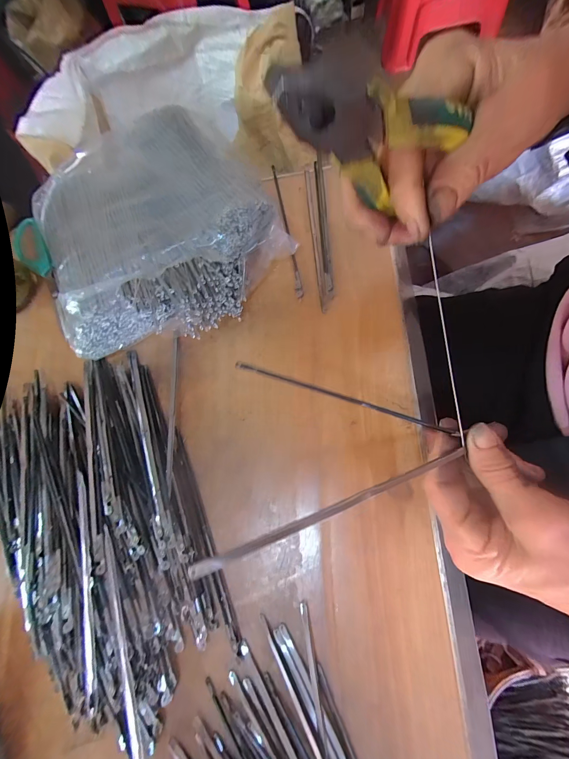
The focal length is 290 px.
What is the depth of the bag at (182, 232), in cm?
28.0
